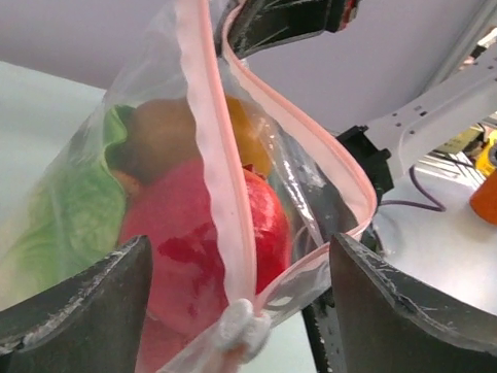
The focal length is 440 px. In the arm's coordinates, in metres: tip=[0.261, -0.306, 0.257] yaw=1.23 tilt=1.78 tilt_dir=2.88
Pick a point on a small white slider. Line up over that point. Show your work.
Small white slider: at (243, 330)
Spot straight below the gripper: (239, 242)
Error right in the picture ≈ 0.006 m
Error up in the picture ≈ -0.025 m
Picture right, in the arm's axes = (cos(yaw), sin(yaw)) = (cos(1.23), sin(1.23)) = (0.334, 0.942)
Picture up, in the arm's axes = (-sin(yaw), cos(yaw)) = (-0.942, 0.334)
Move = error right * picture right + error up * picture up = 0.006 * (0.334, 0.942) + (-0.025) * (-0.942, 0.334) = (0.026, -0.003) m
Target = tip + move = (0.261, -0.306) + (0.026, -0.003) = (0.287, -0.309) m
Distance to move = sqrt(0.026^2 + (-0.003)^2) = 0.026 m
Lined up before moving (within 0.02 m)? 0.026 >= 0.02, so no
